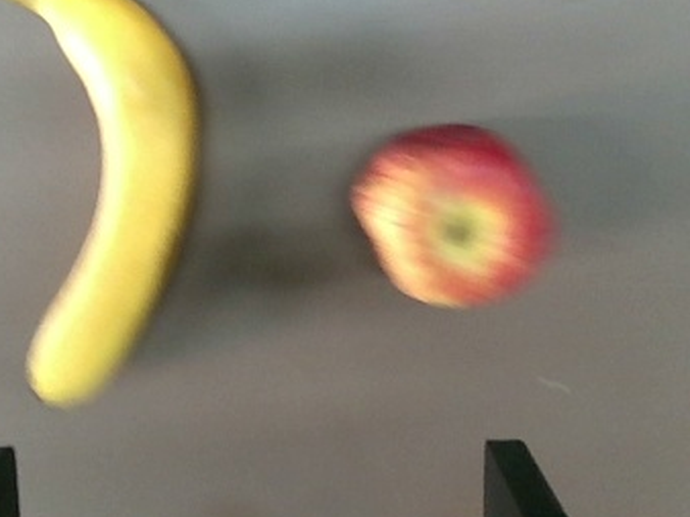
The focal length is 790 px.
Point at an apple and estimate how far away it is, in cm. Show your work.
Pixel: (452, 209)
Endpoints: (377, 252), (534, 174)
Span in the image = √((534 − 377)² + (252 − 174)²) = 175 px
Physical span ≈ 6.7 cm
Depth = focal length × physical span / span in the image = 790 × 6.7 / 175 = 30.2 cm
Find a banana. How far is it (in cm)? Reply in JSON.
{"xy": [133, 72], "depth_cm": 31.5}
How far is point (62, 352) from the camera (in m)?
0.340
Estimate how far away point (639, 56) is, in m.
0.338
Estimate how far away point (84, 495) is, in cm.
39.5
